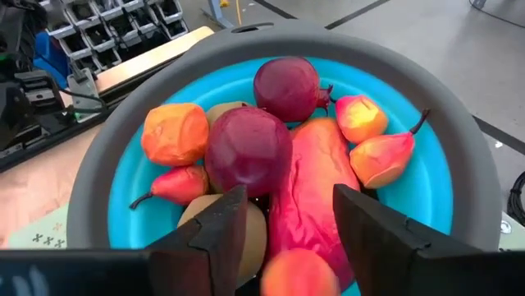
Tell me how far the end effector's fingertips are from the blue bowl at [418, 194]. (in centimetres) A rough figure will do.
Approximately 7 centimetres
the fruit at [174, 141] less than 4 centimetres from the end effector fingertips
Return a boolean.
False
